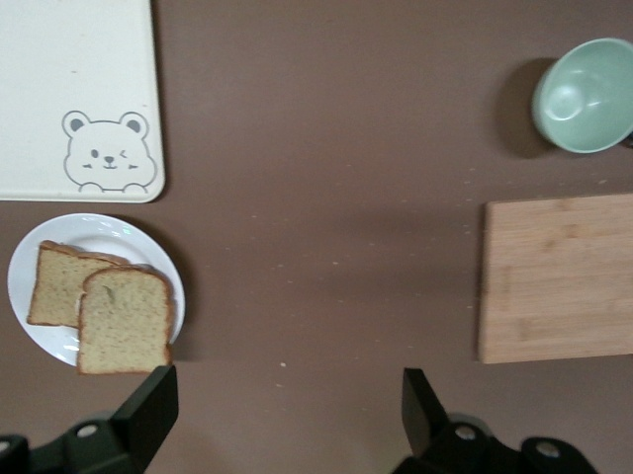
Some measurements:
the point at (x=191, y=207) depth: 0.51 m
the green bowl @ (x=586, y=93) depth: 0.45 m
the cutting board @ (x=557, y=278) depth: 0.52 m
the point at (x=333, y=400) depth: 0.58 m
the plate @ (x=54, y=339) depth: 0.52 m
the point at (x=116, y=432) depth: 0.11 m
